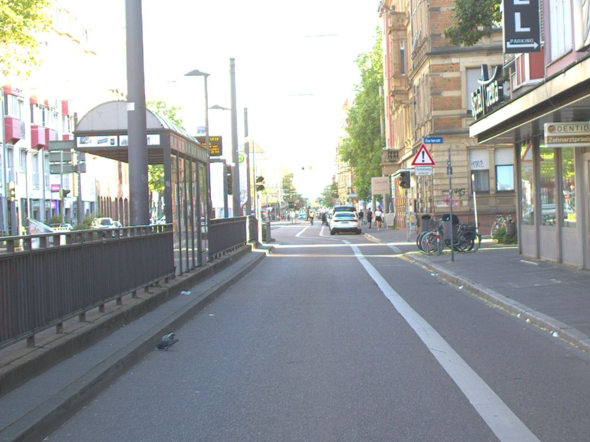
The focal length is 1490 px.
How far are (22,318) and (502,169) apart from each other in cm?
5700

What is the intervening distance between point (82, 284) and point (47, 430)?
5.40 meters

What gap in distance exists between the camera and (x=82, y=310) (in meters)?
15.0

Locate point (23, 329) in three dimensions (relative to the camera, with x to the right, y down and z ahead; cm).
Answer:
(-221, 87, 1212)

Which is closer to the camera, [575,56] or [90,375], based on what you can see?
[90,375]

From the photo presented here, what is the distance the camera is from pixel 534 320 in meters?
19.8

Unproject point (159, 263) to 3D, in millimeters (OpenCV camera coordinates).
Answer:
(-1950, 607, 21450)

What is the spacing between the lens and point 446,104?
224 feet

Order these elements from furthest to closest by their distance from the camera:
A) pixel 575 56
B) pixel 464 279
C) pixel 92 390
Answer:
1. pixel 464 279
2. pixel 575 56
3. pixel 92 390

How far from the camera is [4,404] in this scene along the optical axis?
10.6 metres

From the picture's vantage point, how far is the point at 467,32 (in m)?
54.6

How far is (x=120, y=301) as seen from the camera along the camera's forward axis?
689 inches

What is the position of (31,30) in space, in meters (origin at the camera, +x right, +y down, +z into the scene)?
(-10.90, -7.83, 61.80)

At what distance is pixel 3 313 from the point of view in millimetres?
11417

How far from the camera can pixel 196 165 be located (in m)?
28.0

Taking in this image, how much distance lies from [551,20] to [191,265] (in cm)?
1140

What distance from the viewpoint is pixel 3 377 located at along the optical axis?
10885mm

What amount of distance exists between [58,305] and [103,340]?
1.70 meters

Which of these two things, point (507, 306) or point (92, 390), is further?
point (507, 306)

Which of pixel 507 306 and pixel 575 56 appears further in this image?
pixel 575 56

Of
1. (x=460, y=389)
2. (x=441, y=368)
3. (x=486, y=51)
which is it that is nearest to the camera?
(x=460, y=389)

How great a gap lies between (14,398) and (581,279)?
56.9 feet

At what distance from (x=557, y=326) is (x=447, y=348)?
2.74 metres
